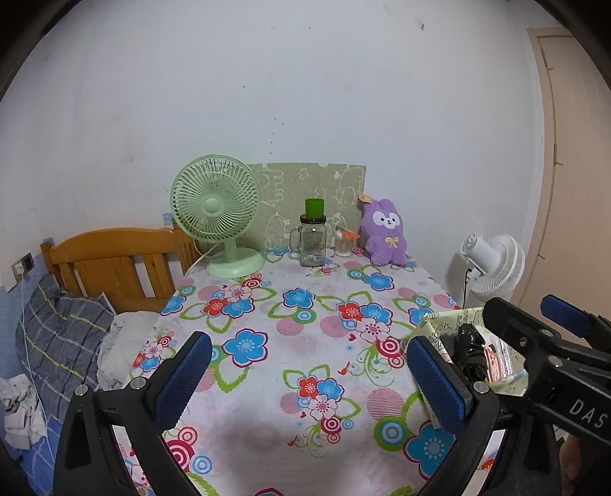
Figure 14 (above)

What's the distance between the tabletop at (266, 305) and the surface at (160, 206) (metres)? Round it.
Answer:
approx. 0.52 meters
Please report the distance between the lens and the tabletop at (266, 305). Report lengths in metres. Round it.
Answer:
approx. 0.50 meters
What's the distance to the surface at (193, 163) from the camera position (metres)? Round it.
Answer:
approx. 0.43 meters
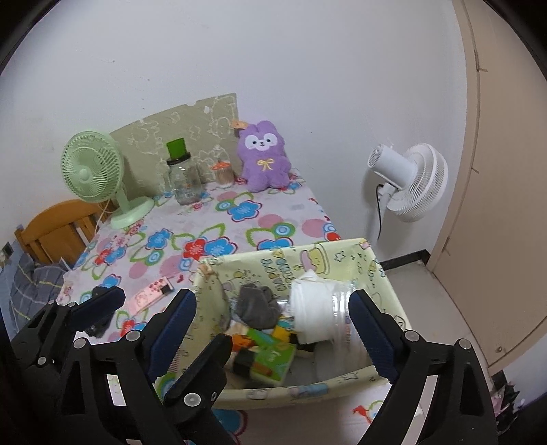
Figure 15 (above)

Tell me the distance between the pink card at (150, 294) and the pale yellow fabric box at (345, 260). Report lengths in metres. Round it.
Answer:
approx. 0.31 meters
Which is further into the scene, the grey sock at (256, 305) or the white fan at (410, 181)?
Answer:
the white fan
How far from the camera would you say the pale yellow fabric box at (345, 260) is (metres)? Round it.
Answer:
approx. 0.24 meters
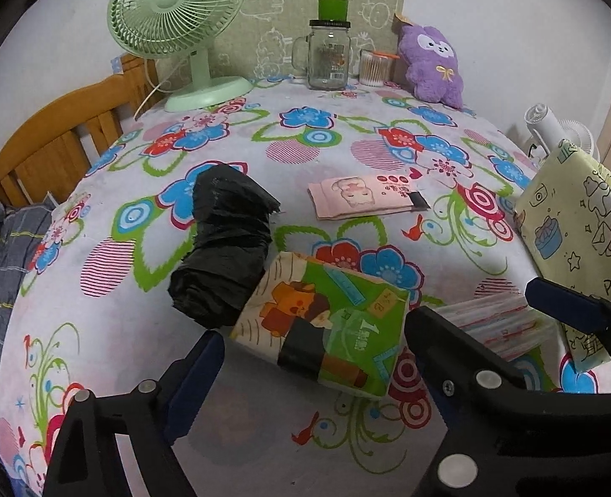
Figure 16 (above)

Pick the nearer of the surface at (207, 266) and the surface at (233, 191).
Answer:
the surface at (207, 266)
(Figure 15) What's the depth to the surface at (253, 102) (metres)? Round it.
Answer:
approx. 0.55 meters
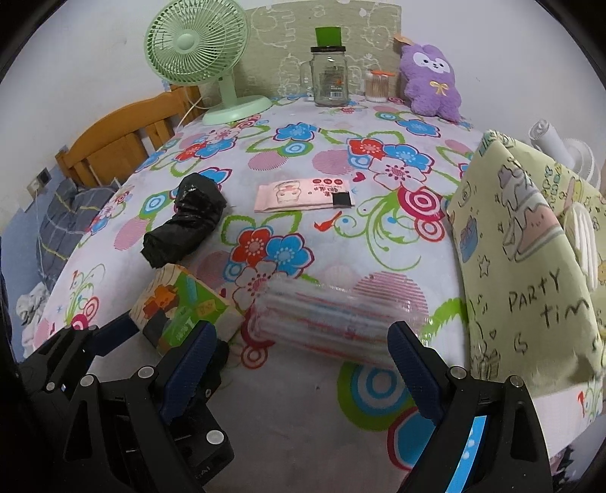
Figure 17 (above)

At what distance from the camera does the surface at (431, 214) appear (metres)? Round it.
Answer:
approx. 0.19 meters
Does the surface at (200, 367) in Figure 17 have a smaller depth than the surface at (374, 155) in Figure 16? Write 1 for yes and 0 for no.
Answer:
1
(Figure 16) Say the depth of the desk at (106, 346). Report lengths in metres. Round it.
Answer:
approx. 0.11 meters
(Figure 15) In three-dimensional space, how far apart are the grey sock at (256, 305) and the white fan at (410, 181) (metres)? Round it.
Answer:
approx. 0.62 meters
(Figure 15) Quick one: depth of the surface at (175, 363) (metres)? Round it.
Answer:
approx. 0.13 meters
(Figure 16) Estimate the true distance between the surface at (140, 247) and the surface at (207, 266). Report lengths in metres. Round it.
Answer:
approx. 0.10 meters
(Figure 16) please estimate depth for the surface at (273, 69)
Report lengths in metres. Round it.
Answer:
approx. 0.48 meters
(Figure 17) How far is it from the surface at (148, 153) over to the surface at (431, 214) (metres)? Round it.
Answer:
approx. 0.91 meters
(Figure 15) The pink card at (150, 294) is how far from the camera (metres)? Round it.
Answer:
approx. 0.31 meters
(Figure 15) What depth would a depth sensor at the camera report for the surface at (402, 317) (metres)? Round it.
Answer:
approx. 0.14 meters
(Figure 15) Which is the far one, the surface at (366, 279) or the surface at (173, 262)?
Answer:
the surface at (173, 262)
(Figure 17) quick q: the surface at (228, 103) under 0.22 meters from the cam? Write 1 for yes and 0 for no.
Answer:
0
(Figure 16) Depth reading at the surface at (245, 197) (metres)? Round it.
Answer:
approx. 0.14 meters
